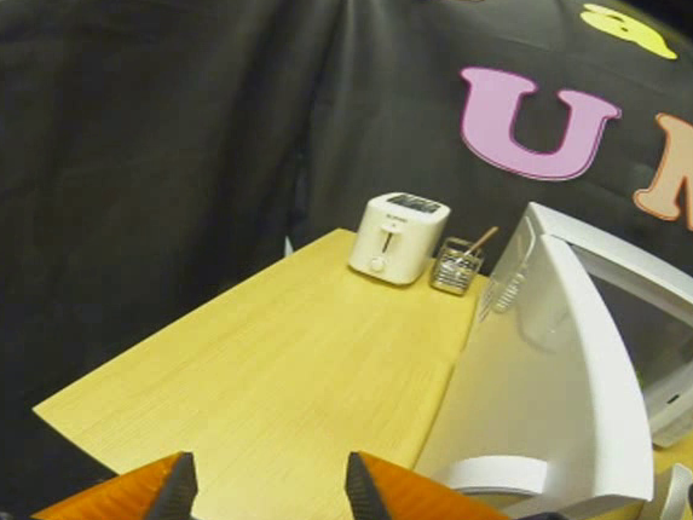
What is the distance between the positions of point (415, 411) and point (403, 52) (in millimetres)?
779

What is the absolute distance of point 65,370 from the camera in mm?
473

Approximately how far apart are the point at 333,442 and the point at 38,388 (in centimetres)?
47.1

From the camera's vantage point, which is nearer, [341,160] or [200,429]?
[200,429]

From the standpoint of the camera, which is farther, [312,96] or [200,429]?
[312,96]

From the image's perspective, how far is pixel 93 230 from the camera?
1.498 feet

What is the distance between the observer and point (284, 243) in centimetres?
100.2

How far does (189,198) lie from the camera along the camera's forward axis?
61.4cm

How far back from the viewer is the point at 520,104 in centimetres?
69.3

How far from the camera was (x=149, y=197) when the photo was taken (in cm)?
53.1

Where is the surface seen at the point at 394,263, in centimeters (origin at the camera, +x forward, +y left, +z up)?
(65.8, -8.3, -0.4)

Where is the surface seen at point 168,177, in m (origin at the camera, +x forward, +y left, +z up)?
(0.553, 0.271, 0.158)

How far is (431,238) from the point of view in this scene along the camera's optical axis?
26.21 inches

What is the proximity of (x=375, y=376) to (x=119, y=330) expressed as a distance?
43.9cm

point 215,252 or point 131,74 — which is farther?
point 215,252

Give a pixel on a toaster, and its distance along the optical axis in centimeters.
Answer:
[398, 237], 64.1 centimeters

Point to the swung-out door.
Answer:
(566,410)

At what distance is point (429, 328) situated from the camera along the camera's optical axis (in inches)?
23.42

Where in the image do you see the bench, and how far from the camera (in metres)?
(276, 374), 0.422 metres

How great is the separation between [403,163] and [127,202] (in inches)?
22.31
